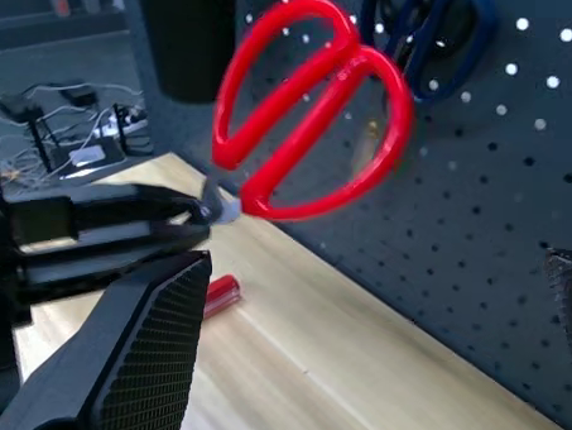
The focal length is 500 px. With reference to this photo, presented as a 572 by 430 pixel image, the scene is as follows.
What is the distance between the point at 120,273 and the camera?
19.9cm

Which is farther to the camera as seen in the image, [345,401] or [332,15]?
[345,401]

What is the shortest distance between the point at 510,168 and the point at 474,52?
0.070 metres

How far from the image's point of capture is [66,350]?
0.229 feet

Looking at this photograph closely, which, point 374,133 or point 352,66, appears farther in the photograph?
point 374,133

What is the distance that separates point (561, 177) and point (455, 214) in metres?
0.081

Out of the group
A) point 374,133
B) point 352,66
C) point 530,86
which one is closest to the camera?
point 352,66

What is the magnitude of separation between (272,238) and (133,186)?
300mm

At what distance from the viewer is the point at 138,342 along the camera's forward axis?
7.2 centimetres

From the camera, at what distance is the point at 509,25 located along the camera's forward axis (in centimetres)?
24.1

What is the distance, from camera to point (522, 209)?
11.00 inches

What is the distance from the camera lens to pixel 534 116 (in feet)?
0.821

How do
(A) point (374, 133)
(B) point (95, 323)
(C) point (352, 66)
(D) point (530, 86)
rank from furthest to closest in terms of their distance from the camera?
(A) point (374, 133), (D) point (530, 86), (C) point (352, 66), (B) point (95, 323)

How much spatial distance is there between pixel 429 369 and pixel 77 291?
0.893 feet

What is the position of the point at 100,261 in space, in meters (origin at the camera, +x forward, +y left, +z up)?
(0.196, 0.070, -0.018)

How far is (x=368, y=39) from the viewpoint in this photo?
287 mm

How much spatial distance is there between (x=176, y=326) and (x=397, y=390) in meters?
0.310

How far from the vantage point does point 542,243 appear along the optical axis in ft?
0.917

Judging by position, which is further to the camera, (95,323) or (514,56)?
(514,56)

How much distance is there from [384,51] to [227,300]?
0.845ft

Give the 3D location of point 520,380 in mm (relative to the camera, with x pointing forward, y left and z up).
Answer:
(338, -166, -117)

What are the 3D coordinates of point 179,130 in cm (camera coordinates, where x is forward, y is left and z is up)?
(62.6, 12.9, 10.3)

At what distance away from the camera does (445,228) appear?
336 mm
